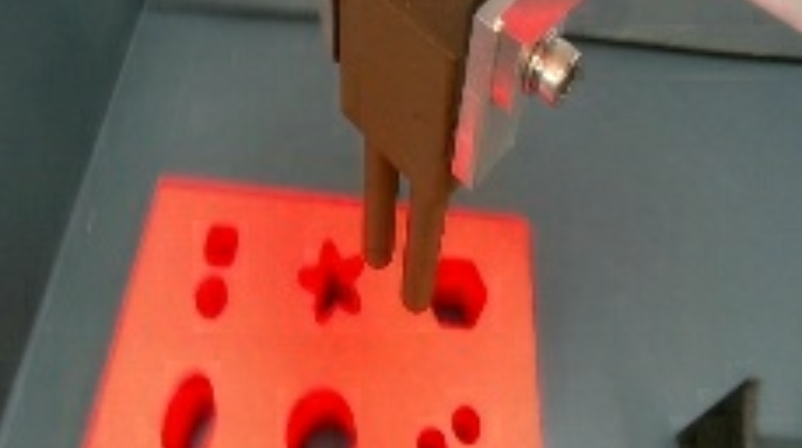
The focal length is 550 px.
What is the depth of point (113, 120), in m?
0.423
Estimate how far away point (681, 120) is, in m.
0.433
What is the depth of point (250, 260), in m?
0.319
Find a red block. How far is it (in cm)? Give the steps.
Location: (253, 330)
Edges: (96, 411), (537, 411)
Apparent span = 537 − 96 = 441 px
Physical span ≈ 22.8 cm
Depth = focal length × physical span / apparent span = 550 × 22.8 / 441 = 28.4 cm
